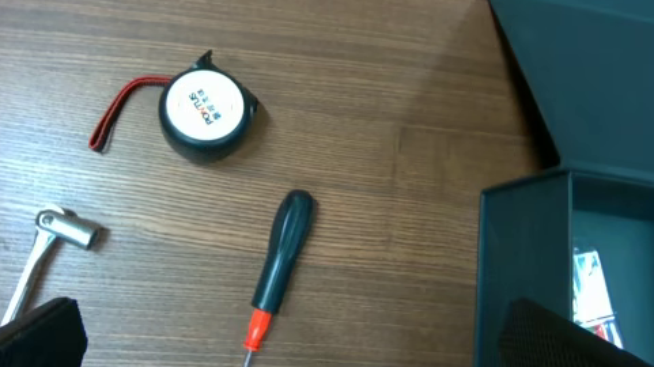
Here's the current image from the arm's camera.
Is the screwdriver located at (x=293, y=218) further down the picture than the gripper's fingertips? Nope
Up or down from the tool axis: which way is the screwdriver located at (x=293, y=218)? Down
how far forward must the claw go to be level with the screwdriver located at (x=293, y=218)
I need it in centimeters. Roughly 15.6 cm
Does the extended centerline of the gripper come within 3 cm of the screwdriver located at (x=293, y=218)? Nope
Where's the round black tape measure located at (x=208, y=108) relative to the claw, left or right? Left
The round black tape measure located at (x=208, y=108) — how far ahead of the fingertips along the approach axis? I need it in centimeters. Roughly 17.4 cm
